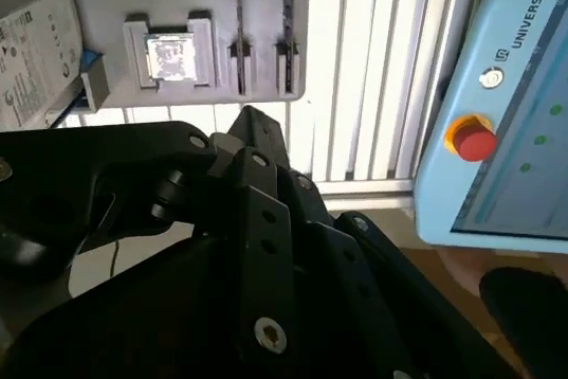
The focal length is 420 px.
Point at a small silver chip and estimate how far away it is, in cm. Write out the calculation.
Position in the image: (170, 50)
Edges: (147, 59), (195, 56)
Apparent size = √((195 − 147)² + (59 − 56)²) = 48 px
Physical size ≈ 3.6 cm
Depth = focal length × physical size / apparent size = 420 × 3.6 / 48 = 31.5 cm
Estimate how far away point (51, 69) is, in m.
0.266
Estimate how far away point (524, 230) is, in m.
0.397
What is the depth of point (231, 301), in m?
0.068
